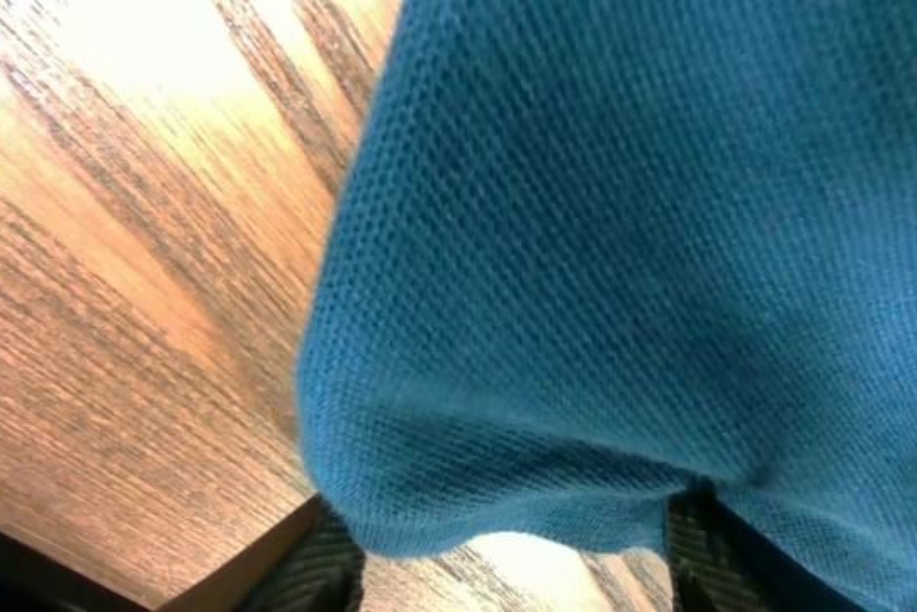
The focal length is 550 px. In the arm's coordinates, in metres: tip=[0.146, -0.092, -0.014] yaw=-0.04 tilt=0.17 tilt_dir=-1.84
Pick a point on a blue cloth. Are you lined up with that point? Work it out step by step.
Blue cloth: at (691, 255)
Going straight down, the gripper lands at: (517, 496)
Offset right in the picture ≈ 0.021 m
Offset up in the picture ≈ 0.050 m
Picture right, in the arm's axes = (cos(yaw), sin(yaw)) = (cos(-0.04), sin(-0.04)) = (0.999, -0.040)
Picture up, in the arm's axes = (-sin(yaw), cos(yaw)) = (0.040, 0.999)
Move = offset right × picture right + offset up × picture up = 0.021 × (0.999, -0.040) + 0.050 × (0.040, 0.999) = (0.023, 0.049) m
Goal = tip + move = (0.146, -0.092) + (0.023, 0.049) = (0.169, -0.043) m
Distance to move = √(0.023² + 0.049²) = 0.054 m
Lined up (within 0.02 m)? 0.054 ≥ 0.02, so no
